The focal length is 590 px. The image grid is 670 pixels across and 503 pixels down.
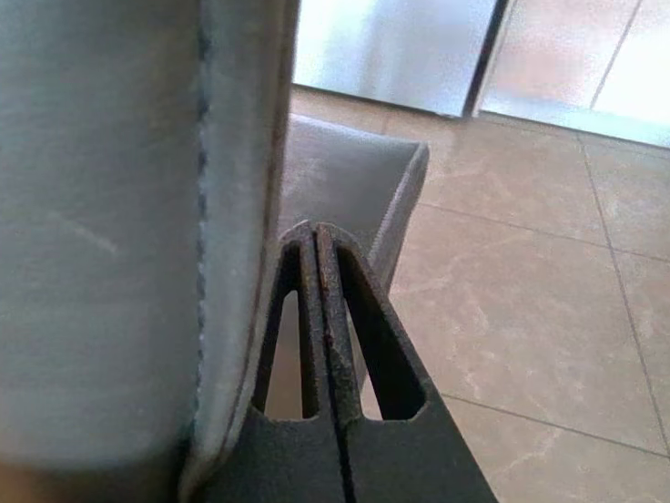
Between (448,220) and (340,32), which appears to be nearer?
(448,220)

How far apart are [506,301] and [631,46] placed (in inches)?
40.63

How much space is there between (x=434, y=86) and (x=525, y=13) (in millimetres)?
306

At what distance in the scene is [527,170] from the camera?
60.32 inches

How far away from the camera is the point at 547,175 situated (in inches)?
60.18

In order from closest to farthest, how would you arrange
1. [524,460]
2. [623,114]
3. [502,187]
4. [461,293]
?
[524,460]
[461,293]
[502,187]
[623,114]

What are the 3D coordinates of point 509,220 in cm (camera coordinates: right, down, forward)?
(38.4, -6.6, 135.2)

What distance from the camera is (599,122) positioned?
1.788 meters

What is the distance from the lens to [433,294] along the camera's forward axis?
3.707 feet

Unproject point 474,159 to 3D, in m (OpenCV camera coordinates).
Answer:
(0.351, -0.233, 1.538)

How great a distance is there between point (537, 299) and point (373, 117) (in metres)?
0.721

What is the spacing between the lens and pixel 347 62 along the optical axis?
1.835 meters

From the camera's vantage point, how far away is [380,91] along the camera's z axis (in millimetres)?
1856

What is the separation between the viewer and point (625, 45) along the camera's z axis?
175.2cm

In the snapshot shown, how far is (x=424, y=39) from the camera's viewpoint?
69.50 inches

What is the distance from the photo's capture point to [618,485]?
0.878m

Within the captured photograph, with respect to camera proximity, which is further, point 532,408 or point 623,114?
point 623,114

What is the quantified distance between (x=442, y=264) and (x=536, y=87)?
912 millimetres

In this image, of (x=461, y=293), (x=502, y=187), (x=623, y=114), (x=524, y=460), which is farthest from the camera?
(x=623, y=114)

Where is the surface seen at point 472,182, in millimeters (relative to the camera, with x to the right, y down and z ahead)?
(325, -163, 1452)

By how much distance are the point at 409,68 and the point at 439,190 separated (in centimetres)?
57.9

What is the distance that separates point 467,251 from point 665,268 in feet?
1.387
